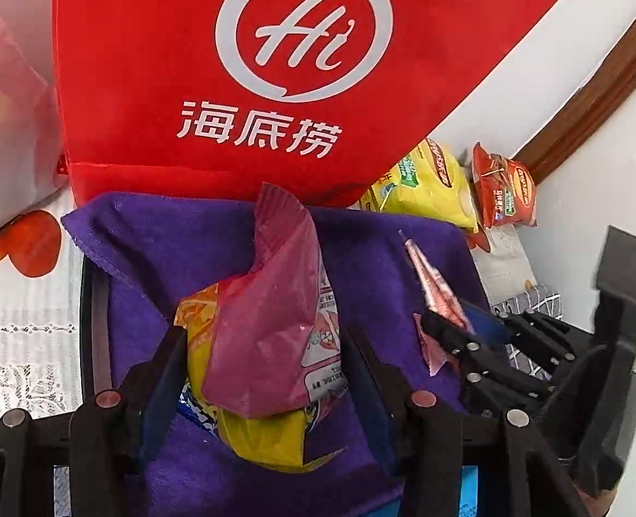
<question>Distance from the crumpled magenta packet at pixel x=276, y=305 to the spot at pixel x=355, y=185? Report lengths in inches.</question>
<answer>The distance is about 6.9 in.</answer>
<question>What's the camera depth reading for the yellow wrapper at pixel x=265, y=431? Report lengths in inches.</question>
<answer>It's roughly 3.6 in from the lens.</answer>
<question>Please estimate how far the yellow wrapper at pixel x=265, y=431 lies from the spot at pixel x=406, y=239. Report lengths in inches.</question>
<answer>~9.4 in</answer>
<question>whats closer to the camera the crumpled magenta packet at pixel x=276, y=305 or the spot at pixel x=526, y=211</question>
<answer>The crumpled magenta packet at pixel x=276, y=305 is nearer the lens.</answer>
